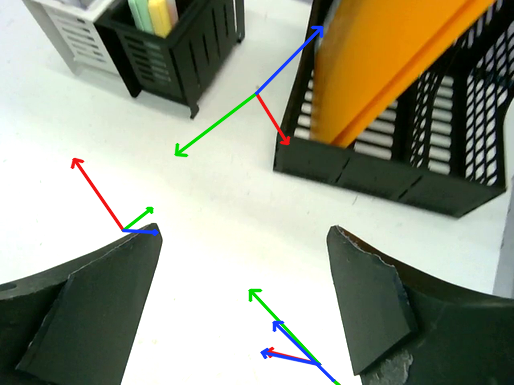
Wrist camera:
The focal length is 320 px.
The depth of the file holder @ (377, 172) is fourteen inches.
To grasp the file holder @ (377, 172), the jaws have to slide right.
